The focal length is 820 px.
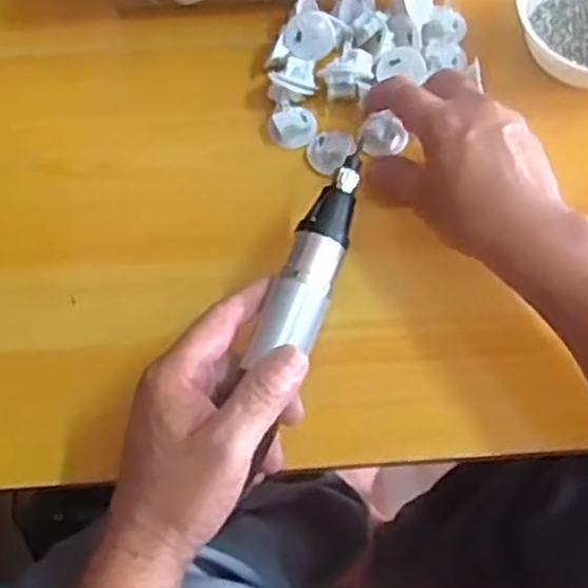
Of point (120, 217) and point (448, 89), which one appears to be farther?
point (120, 217)

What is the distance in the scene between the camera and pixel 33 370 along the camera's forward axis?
1.620 ft

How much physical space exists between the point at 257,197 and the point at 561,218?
0.198 meters

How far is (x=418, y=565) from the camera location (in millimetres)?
778

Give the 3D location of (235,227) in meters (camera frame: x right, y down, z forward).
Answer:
(-0.037, -0.043, 0.528)

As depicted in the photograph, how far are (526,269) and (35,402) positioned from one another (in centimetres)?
28.8

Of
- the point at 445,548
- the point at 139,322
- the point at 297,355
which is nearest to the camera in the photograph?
the point at 297,355

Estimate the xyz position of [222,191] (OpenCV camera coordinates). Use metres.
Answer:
(-0.046, -0.068, 0.539)

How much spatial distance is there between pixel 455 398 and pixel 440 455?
3.4 centimetres

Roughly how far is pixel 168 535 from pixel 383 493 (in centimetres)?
57.3

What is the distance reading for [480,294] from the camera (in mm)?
507

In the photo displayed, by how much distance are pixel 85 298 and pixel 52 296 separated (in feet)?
0.064

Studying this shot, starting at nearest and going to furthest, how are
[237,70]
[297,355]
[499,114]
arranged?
1. [297,355]
2. [499,114]
3. [237,70]

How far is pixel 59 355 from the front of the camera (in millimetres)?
497

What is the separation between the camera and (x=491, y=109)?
45.5 centimetres

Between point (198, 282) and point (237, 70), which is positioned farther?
point (237, 70)

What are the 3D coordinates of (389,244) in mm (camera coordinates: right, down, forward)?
(62, -32, 521)

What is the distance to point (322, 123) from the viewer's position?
54.7cm

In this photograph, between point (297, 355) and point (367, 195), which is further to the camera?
point (367, 195)

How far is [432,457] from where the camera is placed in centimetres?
46.9

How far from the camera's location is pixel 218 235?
52.7 centimetres

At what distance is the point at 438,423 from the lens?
0.476 metres

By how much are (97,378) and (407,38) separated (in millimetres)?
298
